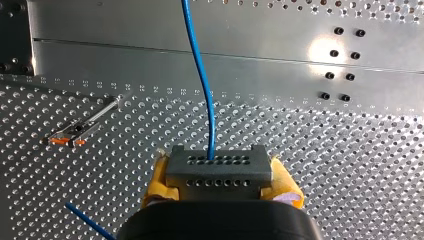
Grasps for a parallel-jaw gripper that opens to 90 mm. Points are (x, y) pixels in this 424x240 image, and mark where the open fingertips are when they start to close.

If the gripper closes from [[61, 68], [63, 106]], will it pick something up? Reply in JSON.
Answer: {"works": false, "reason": "misses"}

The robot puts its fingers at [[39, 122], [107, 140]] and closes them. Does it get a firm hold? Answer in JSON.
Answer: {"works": true}

